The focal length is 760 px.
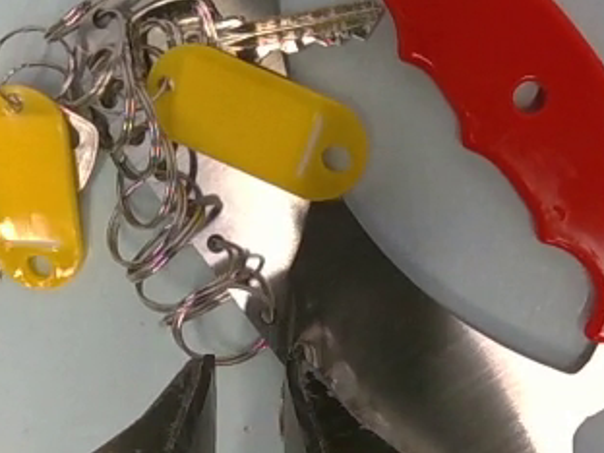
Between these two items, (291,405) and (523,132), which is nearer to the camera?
(291,405)

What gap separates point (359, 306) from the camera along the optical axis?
0.557 feet

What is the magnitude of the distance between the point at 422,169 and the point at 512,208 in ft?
0.067

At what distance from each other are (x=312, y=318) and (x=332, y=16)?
0.066 metres

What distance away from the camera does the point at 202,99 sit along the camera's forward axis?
16.2 centimetres

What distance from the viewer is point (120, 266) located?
179 mm

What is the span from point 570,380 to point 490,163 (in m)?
0.049

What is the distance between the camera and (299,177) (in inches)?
6.38

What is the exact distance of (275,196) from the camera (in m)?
0.170

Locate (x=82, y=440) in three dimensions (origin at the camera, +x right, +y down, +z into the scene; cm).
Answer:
(-5.6, 5.4, 18.5)

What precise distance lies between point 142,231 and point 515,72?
0.290 ft

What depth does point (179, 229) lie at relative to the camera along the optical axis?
175mm

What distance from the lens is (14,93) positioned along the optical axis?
16.7cm

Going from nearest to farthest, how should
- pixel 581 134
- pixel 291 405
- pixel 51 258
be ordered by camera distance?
pixel 291 405
pixel 581 134
pixel 51 258

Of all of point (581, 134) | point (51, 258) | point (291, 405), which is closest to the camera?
point (291, 405)

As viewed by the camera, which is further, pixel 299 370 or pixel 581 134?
pixel 581 134

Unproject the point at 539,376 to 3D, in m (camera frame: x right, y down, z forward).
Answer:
(0.051, 0.033, 0.164)

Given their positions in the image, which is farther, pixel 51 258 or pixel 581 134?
pixel 51 258

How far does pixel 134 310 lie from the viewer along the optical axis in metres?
0.179

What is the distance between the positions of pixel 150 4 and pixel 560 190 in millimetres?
96

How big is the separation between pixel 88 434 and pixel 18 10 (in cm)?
10.4

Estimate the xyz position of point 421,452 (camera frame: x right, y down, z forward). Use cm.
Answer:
(2.7, 5.1, 17.0)

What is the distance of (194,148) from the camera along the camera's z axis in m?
0.168
